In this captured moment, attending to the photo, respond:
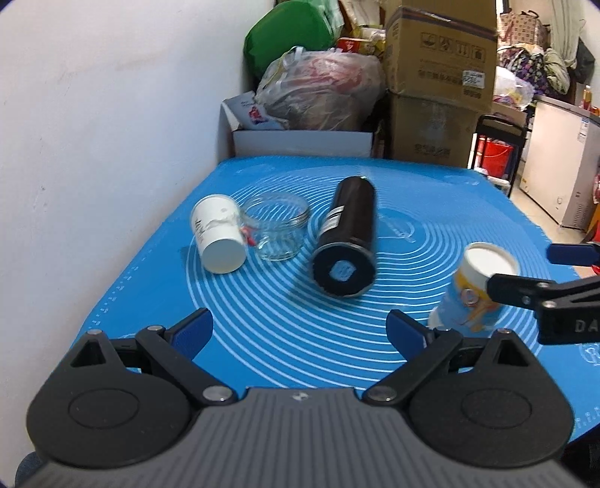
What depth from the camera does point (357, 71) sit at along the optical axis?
2.228ft

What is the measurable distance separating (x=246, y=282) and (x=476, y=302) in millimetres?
236

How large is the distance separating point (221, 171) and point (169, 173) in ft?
0.568

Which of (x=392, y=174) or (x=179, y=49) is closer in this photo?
(x=179, y=49)

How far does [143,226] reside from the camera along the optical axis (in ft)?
1.303

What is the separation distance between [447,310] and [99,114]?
0.459 m

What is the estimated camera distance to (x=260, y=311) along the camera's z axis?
27.3 cm

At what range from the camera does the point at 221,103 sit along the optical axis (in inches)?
25.79

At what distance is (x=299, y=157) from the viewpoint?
68.9 cm

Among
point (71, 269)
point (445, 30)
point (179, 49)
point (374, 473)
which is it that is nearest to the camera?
point (374, 473)

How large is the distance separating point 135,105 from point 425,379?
1.534ft

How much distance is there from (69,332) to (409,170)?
0.717 meters

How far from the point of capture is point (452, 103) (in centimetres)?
56.4

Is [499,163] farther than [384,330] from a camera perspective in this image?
Yes

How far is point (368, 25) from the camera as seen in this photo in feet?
4.493

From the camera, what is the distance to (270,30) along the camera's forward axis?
2.251 feet

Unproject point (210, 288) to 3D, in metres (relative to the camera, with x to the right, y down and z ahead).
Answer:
(-0.104, 0.049, 0.301)

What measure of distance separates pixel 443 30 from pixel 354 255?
2.027 feet

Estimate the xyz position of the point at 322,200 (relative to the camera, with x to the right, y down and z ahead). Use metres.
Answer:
(0.036, -0.077, 0.484)

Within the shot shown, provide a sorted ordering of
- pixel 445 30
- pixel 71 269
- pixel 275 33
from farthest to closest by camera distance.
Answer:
pixel 275 33
pixel 445 30
pixel 71 269

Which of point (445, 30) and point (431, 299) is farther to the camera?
point (445, 30)

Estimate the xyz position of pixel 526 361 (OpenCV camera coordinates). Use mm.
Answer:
(73, 38, 62)

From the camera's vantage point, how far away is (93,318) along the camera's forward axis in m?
0.249
